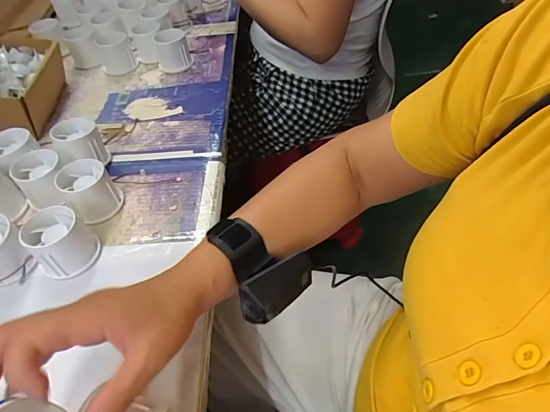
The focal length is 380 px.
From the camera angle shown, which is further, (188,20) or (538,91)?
(188,20)

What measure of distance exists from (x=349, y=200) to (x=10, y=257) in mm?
328

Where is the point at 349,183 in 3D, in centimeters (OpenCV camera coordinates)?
(7.2, -2.2, 36.8)

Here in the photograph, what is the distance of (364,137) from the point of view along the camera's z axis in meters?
0.365

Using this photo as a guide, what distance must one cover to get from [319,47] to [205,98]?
0.751ft

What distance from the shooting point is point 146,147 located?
0.500 m

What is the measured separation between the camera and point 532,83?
0.210 metres

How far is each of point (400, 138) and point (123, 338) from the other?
0.246 metres

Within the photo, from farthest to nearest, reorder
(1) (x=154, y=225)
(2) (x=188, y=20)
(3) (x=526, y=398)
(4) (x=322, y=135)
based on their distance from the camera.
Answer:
(4) (x=322, y=135)
(2) (x=188, y=20)
(1) (x=154, y=225)
(3) (x=526, y=398)

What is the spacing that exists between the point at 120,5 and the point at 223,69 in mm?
268

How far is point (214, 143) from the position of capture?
49.6cm

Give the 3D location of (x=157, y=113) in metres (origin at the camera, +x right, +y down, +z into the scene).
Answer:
(-0.172, -0.135, 0.552)

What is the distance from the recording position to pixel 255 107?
79.7cm

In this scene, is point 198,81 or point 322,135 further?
point 322,135

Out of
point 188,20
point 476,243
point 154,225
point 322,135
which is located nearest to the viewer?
point 476,243

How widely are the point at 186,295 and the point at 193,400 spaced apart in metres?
0.096

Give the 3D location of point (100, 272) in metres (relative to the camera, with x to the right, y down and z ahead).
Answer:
(-0.176, 0.067, 0.380)

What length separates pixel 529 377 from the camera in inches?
7.05

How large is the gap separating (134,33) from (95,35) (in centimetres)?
7.5

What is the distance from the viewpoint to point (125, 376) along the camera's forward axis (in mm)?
227

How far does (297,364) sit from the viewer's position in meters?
0.459

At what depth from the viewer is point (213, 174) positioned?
0.462 meters
